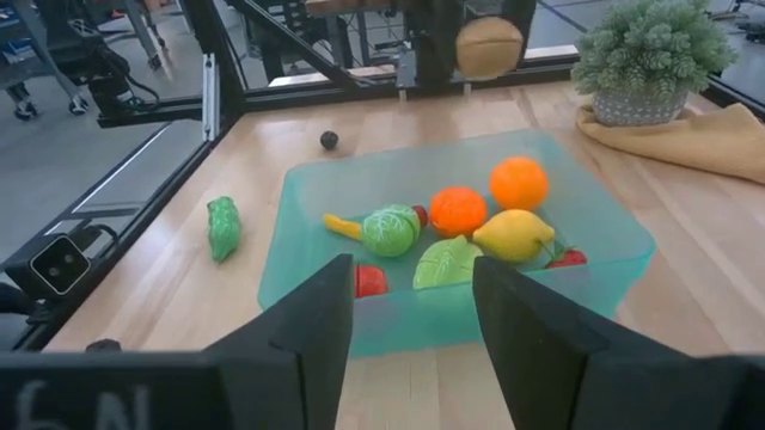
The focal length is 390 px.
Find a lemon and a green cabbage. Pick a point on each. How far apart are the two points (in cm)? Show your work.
Lemon: at (514, 235), depth: about 30.9 cm
Green cabbage: at (392, 232), depth: about 33.4 cm
Gap in the image plane: about 9.7 cm
Depth gap = 33.4 - 30.9 = 2.5 cm
Total distance = sqrt(gap in the image plane^2 + depth gap^2) = sqrt(9.7^2 + 2.5^2) = 10.0 cm
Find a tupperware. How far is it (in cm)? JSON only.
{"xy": [323, 192], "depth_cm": 39.5}
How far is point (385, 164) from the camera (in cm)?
38.8
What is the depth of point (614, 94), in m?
0.426
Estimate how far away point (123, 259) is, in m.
0.408
